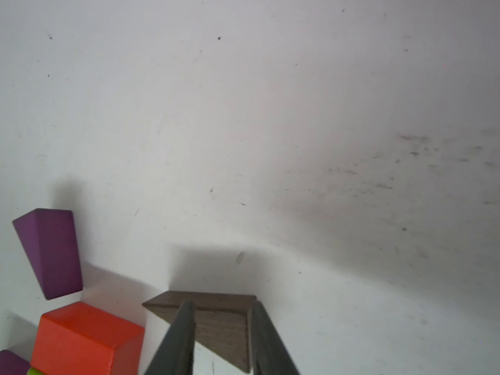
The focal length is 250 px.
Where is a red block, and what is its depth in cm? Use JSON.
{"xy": [88, 343], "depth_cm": 13.9}
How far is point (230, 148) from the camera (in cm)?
16.4
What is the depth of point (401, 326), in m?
0.121
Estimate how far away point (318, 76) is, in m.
0.155
